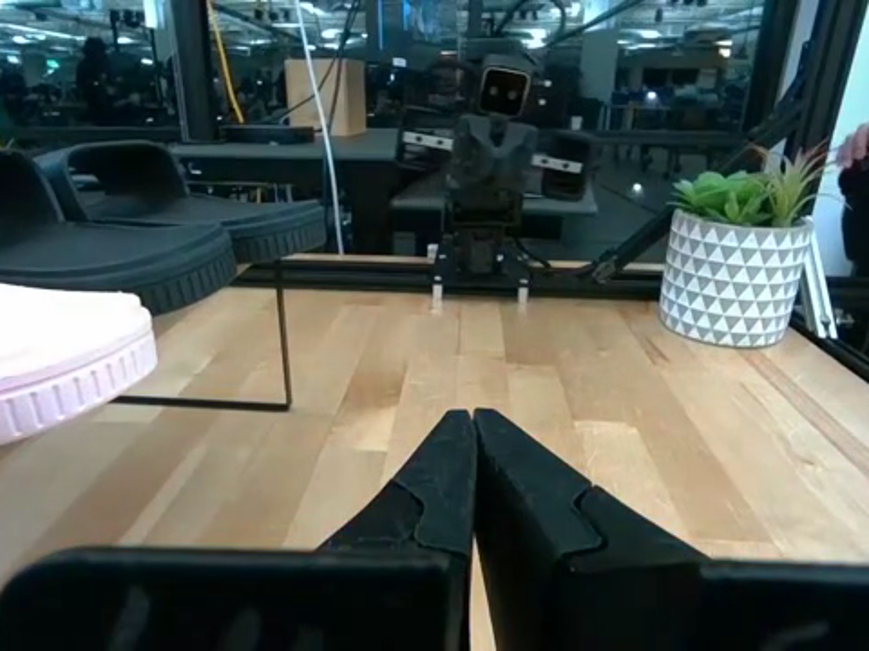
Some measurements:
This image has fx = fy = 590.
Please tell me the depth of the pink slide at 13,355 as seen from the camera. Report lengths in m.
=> Around 0.156 meters.
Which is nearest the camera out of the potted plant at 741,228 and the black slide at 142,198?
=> The black slide.
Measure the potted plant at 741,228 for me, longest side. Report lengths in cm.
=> Around 18.5 centimeters.
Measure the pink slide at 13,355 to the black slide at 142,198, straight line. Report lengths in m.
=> Around 0.257 meters.
